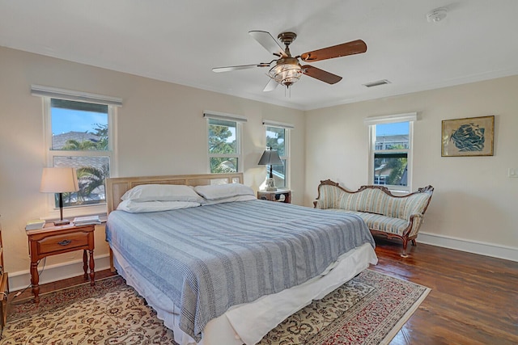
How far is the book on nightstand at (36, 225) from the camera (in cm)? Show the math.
Edge pixels: (25, 226), (45, 223)
True size ≈ 18.9 cm
Apparent size = √((45 - 25)² + (226 - 223)²) = 20 px
Focal length ≈ 260 px
Distance = focal length · true size / apparent size = 260 · 18.9 / 20 = 245.7 cm
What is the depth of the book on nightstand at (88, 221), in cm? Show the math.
Edge pixels: (72, 222), (100, 220)
True size ≈ 29.5 cm
Apparent size = √((100 - 72)² + (222 - 220)²) = 28 px
Distance = focal length · true size / apparent size = 260 · 29.5 / 28 = 273.9 cm
